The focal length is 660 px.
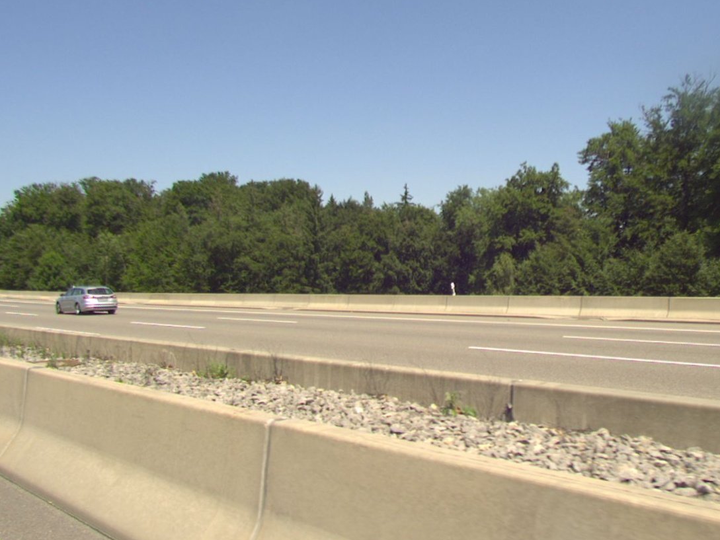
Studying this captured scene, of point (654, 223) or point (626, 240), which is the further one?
point (626, 240)

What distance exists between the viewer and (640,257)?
54.0 metres

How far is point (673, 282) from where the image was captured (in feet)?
159

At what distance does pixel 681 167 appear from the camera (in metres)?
61.9

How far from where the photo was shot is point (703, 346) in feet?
44.2

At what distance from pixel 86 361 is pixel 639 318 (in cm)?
1916

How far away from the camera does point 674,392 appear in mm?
8004

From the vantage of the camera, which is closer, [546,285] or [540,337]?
[540,337]

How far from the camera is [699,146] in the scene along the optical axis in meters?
60.5

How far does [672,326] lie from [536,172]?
51.9m

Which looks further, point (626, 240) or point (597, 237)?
point (626, 240)

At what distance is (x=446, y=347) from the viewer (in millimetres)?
14820

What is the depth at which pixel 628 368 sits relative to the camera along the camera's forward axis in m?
10.4

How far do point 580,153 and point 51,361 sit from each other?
74086mm

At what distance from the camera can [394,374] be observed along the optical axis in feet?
34.6

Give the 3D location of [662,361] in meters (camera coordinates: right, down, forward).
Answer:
(5.30, 1.58, 11.06)

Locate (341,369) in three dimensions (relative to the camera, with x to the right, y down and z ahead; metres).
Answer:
(-0.31, 1.66, 11.41)

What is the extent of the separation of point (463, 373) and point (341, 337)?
827 cm

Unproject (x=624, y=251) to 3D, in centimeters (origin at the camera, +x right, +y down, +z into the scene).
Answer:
(2320, -160, 5577)

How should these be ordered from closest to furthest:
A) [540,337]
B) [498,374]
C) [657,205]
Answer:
[498,374] → [540,337] → [657,205]

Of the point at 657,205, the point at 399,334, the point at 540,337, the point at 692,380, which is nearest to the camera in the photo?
the point at 692,380

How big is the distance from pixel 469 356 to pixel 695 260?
41.4 metres

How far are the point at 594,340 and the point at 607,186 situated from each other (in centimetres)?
5821
